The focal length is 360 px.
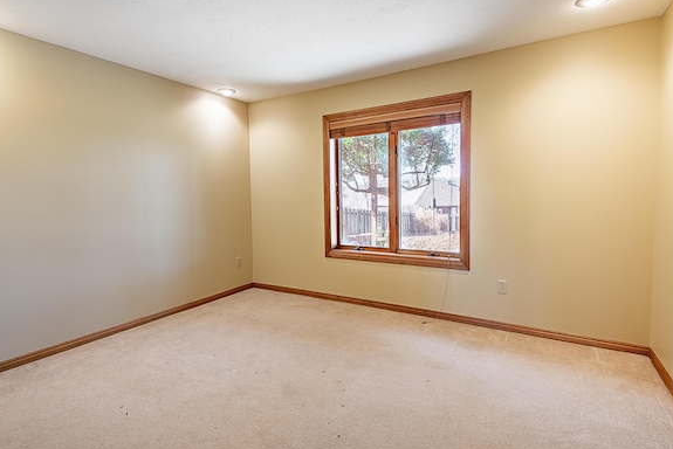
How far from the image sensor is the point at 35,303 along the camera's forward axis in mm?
2659

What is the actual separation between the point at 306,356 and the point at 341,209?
195cm

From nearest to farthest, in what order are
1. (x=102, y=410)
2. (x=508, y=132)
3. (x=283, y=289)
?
(x=102, y=410)
(x=508, y=132)
(x=283, y=289)

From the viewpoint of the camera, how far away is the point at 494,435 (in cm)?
181

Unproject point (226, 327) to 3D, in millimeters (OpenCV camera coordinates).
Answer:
(-1019, 955, 3286)

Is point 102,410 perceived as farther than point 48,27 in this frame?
No

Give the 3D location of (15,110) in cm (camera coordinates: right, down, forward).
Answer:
(-234, -83, 252)

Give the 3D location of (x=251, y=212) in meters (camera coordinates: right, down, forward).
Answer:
(-1.13, -0.16, 4.65)

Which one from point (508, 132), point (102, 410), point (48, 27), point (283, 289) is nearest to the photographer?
point (102, 410)

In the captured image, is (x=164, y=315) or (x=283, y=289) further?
(x=283, y=289)

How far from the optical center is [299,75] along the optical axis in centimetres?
358

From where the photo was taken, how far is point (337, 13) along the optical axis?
237cm

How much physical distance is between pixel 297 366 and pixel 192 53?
265 centimetres

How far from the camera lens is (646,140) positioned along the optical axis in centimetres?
261

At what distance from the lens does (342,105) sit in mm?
3922

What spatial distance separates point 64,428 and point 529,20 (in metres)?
3.81

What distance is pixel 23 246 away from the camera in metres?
2.59

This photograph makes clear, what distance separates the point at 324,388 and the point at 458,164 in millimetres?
2337

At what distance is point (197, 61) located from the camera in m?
3.12

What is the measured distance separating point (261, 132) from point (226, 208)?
1.07 meters

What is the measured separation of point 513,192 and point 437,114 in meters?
1.02

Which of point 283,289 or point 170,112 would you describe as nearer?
point 170,112

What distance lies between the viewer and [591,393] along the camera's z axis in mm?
2187
